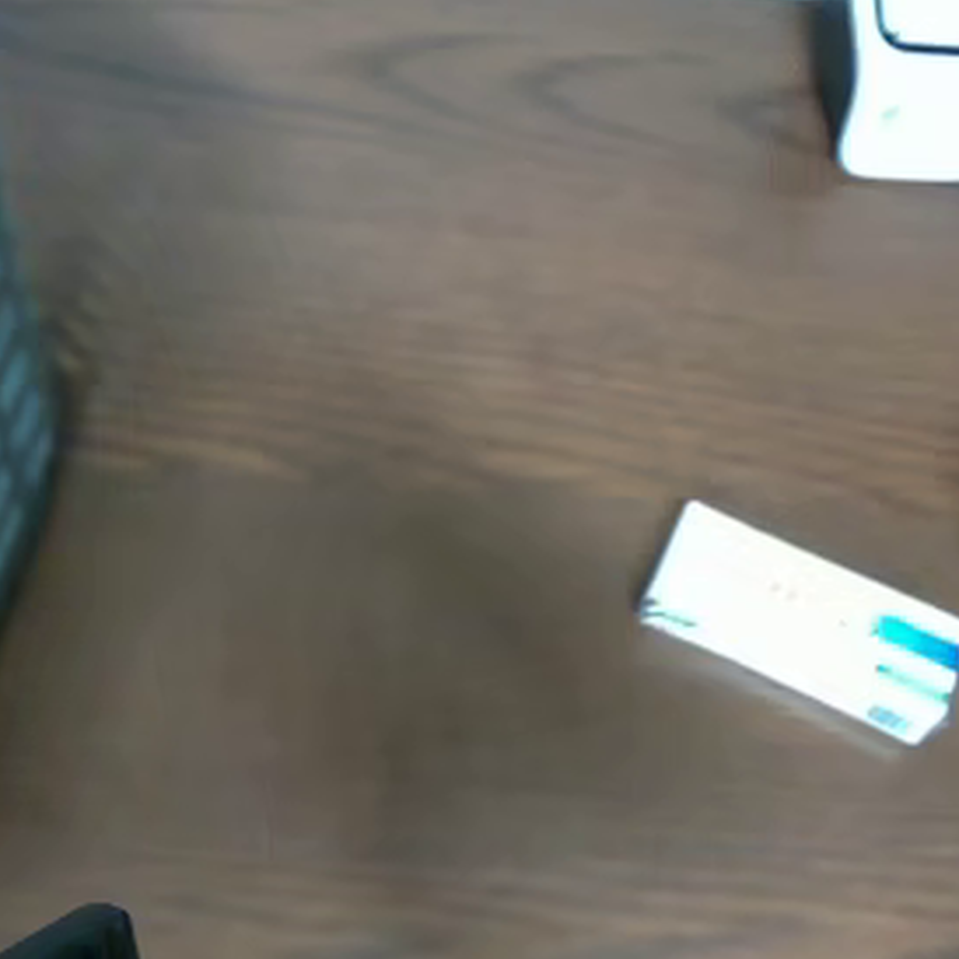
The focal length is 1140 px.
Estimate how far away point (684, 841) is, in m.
0.423
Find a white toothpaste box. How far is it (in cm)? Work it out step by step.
Location: (845, 638)
Endpoints: (663, 560), (951, 688)
Size in pixels = √((951 - 663)² + (688 - 560)²) = 315 px
Physical size ≈ 12.3 cm
Depth = focal length · physical size / size in pixels = 1140 · 12.3 / 315 = 44.5 cm
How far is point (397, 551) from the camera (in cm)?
45.7
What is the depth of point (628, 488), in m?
0.488
